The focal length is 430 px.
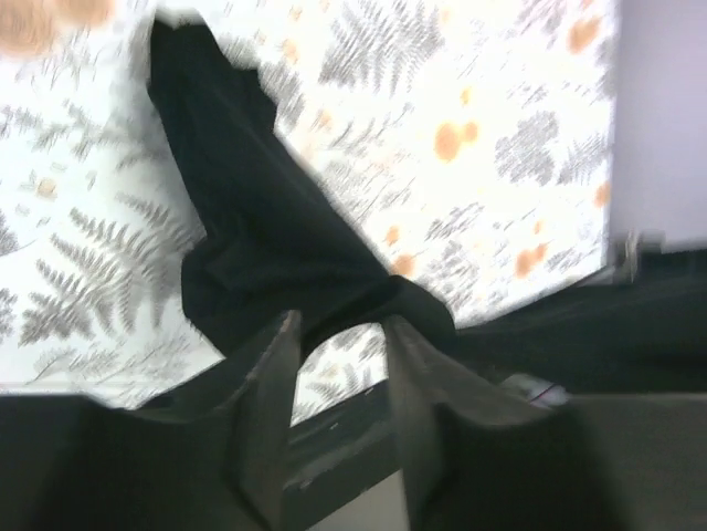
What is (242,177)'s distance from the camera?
0.27 m

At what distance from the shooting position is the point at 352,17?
14.46 inches

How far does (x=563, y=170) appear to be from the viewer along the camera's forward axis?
0.60 m

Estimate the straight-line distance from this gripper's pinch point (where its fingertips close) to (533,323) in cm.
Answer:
6.9

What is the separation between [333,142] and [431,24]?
0.16 meters

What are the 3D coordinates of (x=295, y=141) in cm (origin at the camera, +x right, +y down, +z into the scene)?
(-4.1, -10.5, 35.6)

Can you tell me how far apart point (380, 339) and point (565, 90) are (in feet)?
1.37

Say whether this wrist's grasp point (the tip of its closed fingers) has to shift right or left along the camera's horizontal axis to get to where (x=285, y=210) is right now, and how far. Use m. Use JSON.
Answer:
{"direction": "left", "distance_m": 0.034}

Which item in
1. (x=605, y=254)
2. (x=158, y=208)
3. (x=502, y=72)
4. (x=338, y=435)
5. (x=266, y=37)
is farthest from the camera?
(x=605, y=254)

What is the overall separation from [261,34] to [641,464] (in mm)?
361

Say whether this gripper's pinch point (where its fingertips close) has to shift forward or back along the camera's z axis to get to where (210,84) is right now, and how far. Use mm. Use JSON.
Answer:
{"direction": "forward", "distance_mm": 121}

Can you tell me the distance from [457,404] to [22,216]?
0.29m

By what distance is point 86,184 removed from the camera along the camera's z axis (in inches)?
10.87

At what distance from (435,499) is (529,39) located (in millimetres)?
577

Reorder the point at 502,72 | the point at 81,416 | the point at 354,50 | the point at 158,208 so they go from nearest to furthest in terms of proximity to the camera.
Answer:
the point at 81,416 → the point at 158,208 → the point at 354,50 → the point at 502,72

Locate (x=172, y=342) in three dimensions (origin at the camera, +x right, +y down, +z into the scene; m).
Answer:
(-0.130, 0.055, 0.326)

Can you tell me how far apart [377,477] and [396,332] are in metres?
0.42

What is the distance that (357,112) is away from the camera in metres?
0.39

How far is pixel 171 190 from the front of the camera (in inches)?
12.09

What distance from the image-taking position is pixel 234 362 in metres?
0.10

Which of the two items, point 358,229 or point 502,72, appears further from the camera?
point 502,72

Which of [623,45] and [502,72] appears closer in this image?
[502,72]

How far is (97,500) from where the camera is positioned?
0.03 metres

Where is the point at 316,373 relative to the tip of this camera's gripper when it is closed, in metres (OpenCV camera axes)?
(-0.025, 0.080, 0.260)

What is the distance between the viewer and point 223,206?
283 mm

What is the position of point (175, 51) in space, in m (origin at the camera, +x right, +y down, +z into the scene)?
(-0.108, -0.139, 0.274)

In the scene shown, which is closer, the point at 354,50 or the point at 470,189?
the point at 354,50
